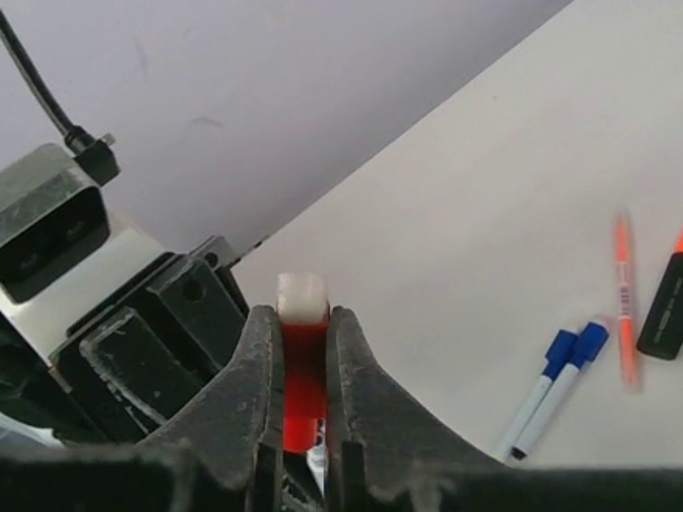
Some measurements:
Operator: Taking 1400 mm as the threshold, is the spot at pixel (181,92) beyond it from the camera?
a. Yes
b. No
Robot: b
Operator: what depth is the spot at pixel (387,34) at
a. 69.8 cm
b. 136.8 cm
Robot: a
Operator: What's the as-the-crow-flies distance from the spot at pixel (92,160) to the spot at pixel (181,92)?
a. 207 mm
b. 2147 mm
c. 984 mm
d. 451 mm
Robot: d
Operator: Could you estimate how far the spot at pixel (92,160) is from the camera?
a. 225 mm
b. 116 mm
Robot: a
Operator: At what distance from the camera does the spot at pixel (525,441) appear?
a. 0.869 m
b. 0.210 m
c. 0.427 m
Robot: c
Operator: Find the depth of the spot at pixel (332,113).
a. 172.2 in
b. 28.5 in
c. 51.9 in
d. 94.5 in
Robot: b
